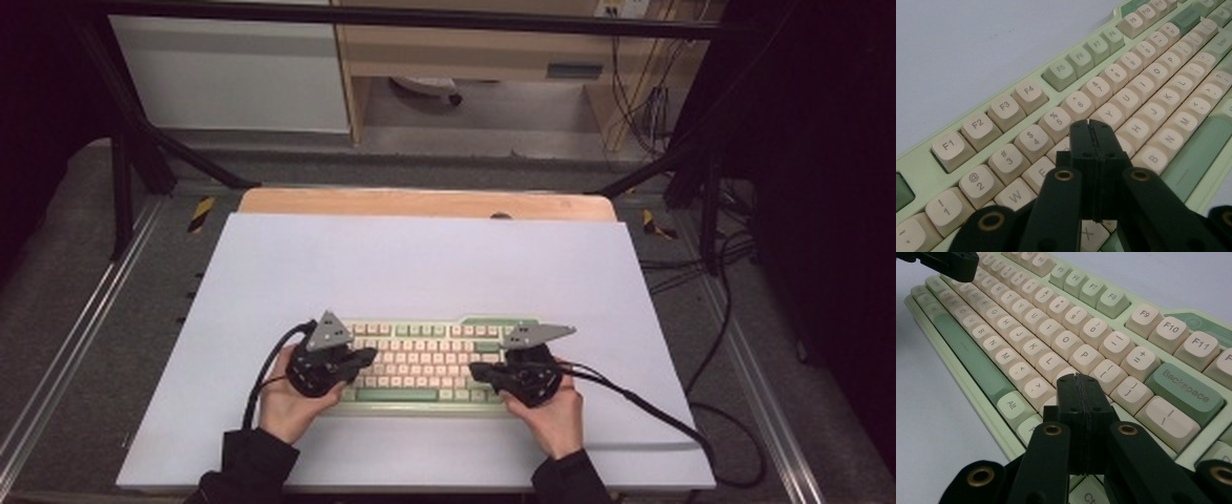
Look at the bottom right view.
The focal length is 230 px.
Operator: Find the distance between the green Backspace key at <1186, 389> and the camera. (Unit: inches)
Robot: 4.7 inches
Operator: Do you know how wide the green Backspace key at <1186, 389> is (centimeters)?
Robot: 1.8 centimeters
